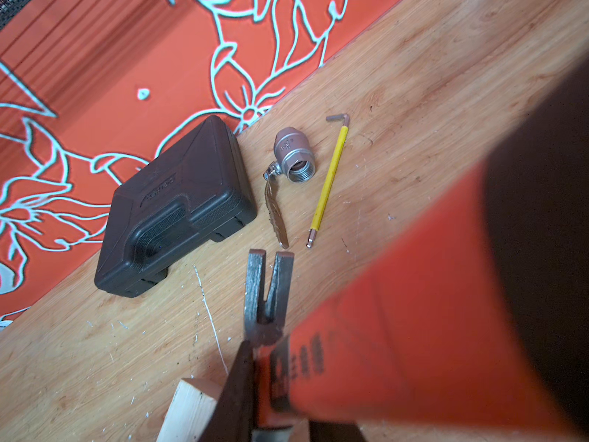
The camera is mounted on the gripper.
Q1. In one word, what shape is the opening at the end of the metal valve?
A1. Round

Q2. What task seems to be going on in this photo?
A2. A gripper seems to be handling a hammer above a wooden surface.

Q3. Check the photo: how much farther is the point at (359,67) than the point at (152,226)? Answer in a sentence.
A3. The point at (359,67) is 5.3 cm farther back.

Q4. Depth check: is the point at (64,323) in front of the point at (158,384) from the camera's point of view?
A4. nope

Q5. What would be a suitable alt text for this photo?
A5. Close view of a claw tool with an orange handle, near a black case, a metal valve and a yellow hex key on a wooden surface.

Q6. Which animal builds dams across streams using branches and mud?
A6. The beaver builds dams across streams.

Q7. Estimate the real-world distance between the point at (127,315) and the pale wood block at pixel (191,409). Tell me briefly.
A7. About 22.0 cm.

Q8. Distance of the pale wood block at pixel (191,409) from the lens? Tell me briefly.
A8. Depth: 20.7 cm.

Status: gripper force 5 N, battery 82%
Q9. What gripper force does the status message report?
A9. 5 N

